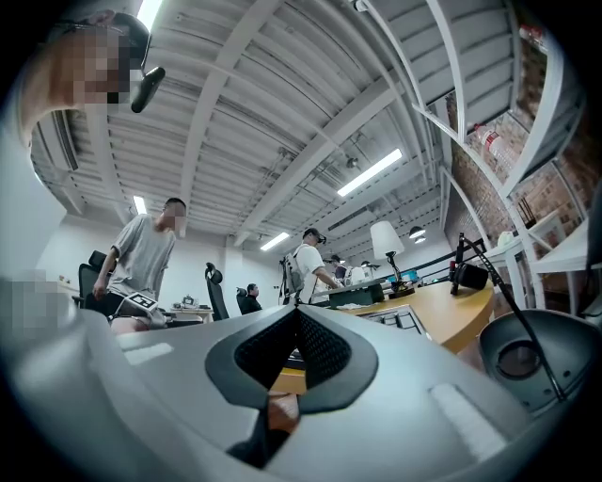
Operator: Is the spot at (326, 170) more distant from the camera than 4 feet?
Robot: yes
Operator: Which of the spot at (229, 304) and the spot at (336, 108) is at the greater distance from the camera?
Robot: the spot at (229, 304)
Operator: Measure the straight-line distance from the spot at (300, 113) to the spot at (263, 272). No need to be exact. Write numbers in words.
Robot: fifteen feet
